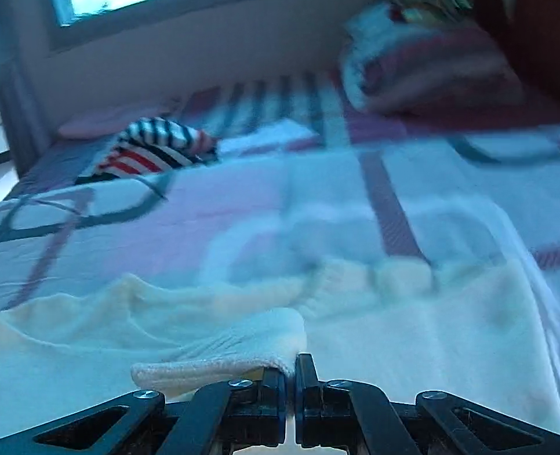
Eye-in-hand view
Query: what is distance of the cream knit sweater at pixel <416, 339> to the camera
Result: 0.233 m.
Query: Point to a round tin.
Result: Not found.
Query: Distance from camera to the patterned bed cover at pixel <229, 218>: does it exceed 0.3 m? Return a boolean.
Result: True
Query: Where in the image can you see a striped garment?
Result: <154, 149>
